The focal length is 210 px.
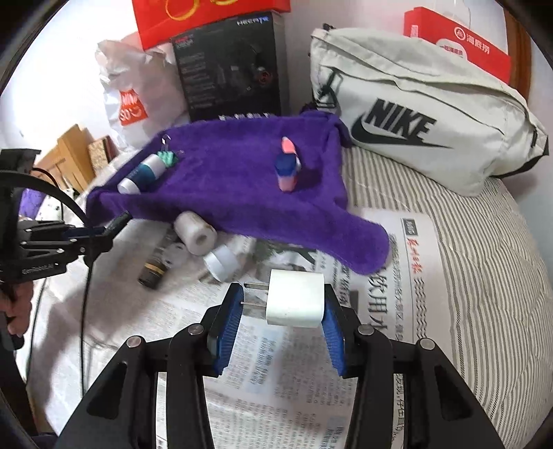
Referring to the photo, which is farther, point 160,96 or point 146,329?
point 160,96

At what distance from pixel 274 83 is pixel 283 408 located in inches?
17.36

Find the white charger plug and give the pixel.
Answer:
(296, 302)

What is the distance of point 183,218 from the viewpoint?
181 millimetres

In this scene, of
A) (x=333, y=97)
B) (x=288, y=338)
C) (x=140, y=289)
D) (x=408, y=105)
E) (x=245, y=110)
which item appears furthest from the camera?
(x=245, y=110)

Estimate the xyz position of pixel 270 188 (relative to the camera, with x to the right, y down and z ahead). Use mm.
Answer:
(-11, -53, 234)

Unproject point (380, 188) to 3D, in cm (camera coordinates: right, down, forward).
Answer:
(11.8, -5.5, 22.9)

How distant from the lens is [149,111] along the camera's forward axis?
32.2cm

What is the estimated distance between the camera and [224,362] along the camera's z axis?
0.233ft

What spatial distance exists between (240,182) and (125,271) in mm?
169

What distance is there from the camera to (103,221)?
0.770 ft

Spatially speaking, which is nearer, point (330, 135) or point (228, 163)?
point (330, 135)

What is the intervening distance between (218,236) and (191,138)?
250 millimetres

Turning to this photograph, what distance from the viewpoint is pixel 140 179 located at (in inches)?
9.42

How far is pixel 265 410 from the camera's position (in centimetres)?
9.5

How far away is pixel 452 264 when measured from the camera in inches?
6.01

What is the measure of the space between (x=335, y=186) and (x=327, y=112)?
176 millimetres

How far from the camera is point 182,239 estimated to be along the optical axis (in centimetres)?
17.5
